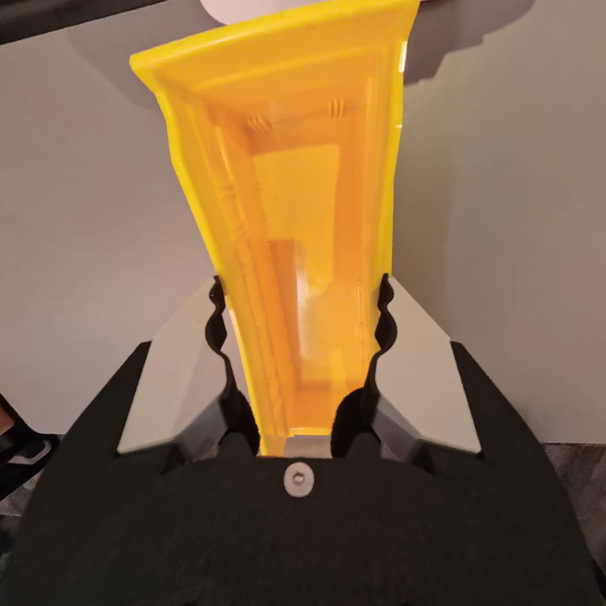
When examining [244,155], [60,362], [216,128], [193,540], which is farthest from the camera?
[60,362]

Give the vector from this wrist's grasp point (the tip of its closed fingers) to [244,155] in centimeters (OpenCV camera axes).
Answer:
(-4.4, -9.6, 3.8)

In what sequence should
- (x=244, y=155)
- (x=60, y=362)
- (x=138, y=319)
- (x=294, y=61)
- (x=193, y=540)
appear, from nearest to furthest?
1. (x=193, y=540)
2. (x=294, y=61)
3. (x=244, y=155)
4. (x=138, y=319)
5. (x=60, y=362)

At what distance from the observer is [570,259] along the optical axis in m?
0.279

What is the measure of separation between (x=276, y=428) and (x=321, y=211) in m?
0.201

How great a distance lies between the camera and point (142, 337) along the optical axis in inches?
15.78

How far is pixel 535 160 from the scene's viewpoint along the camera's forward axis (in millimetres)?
245

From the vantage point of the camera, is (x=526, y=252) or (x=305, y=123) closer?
(x=305, y=123)

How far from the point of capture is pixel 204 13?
0.740ft

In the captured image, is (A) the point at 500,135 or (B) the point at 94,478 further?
(A) the point at 500,135

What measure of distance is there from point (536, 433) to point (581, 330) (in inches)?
7.38

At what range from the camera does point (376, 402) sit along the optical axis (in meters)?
0.071

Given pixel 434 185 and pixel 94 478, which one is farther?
pixel 434 185

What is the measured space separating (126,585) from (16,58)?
44.6cm

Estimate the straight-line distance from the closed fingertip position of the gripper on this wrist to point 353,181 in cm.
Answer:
11.0

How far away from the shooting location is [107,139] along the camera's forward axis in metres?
0.279

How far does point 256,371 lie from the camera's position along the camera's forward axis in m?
0.195

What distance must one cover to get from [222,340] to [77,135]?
341 mm

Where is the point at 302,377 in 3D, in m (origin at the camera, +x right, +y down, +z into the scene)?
(-0.001, 0.088, 0.300)

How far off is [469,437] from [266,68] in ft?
0.599

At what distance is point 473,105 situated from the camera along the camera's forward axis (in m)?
0.232

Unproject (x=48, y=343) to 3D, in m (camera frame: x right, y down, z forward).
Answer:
(-0.430, 0.068, 0.429)

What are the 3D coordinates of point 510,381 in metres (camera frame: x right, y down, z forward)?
(0.292, 0.110, 0.358)

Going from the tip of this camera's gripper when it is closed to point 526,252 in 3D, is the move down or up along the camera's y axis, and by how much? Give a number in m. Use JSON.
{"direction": "up", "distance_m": 0.041}

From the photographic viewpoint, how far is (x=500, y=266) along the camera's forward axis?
292 mm

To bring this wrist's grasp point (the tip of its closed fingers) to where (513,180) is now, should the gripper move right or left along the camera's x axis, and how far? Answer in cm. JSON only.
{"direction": "right", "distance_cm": 21.0}

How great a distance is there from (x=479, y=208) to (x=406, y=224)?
0.242ft
